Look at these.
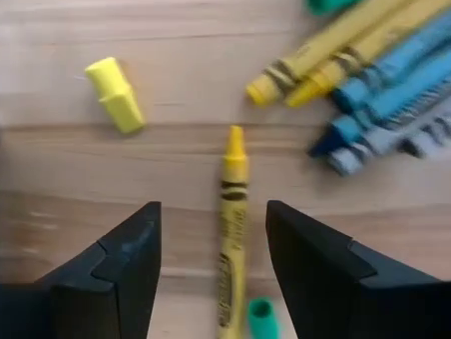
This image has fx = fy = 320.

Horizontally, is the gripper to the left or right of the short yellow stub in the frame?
right

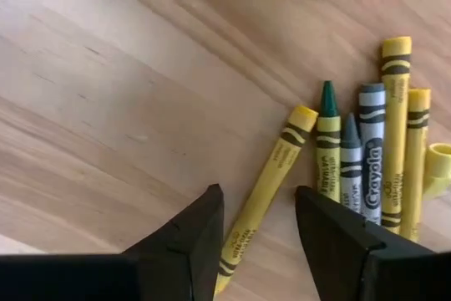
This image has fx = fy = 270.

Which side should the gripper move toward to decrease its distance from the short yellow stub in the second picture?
right

